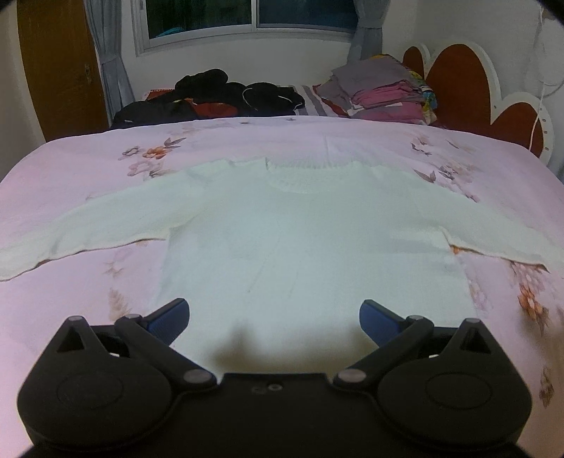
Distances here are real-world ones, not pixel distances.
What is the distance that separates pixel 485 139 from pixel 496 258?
0.57m

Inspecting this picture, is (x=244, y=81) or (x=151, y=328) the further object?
(x=244, y=81)

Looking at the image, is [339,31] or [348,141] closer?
[348,141]

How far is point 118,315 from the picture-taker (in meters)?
0.24

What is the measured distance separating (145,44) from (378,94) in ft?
5.55

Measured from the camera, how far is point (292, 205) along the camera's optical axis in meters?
0.35

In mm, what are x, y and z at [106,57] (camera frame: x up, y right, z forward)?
(1300, -1227, 1242)

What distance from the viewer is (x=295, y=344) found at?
22.5 centimetres

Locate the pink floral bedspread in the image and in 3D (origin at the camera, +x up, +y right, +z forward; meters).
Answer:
(88, 162), at (0.161, -0.407, 0.445)

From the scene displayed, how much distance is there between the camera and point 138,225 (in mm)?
330

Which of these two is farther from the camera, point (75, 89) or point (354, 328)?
point (75, 89)

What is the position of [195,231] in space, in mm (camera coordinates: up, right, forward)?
(6, -100, 318)

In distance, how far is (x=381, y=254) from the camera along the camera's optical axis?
296 millimetres

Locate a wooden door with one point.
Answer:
(56, 67)

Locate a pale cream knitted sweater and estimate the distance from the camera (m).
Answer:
[303,240], 0.310 m

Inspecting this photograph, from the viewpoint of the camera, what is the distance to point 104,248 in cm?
30.0

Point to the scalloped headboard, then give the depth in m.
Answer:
[469,85], 0.940 m

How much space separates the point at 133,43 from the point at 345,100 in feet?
5.28

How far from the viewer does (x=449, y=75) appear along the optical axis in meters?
1.08

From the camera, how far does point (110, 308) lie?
0.24 metres

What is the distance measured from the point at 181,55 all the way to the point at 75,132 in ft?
3.78
